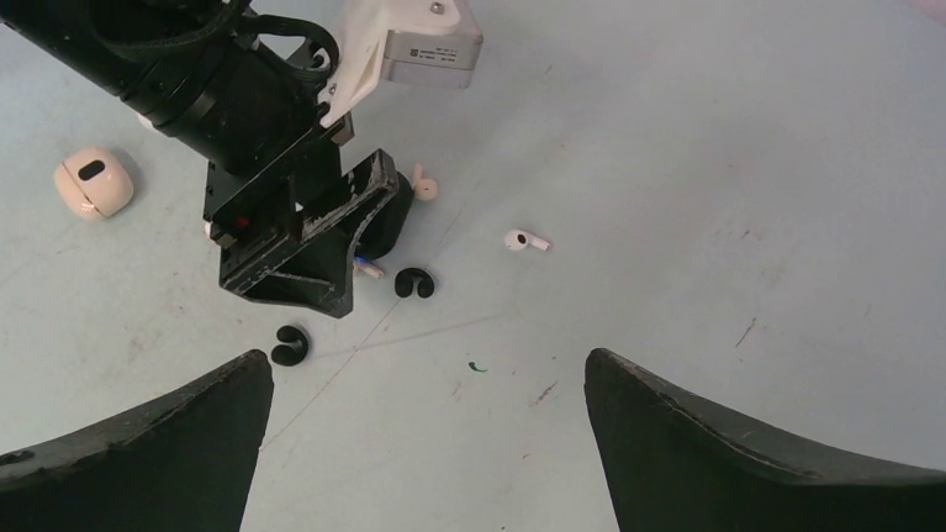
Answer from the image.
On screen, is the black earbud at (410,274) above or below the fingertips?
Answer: The black earbud at (410,274) appears above the fingertips in the shot.
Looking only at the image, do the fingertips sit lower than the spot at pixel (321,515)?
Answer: No.
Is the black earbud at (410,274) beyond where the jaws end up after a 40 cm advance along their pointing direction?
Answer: no
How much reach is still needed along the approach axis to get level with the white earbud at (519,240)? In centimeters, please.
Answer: 18.1 cm from the fingertips.
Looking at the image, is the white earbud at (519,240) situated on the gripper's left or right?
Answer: Right, no doubt.
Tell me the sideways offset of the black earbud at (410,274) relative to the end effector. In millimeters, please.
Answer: 11 mm to the left, roughly.
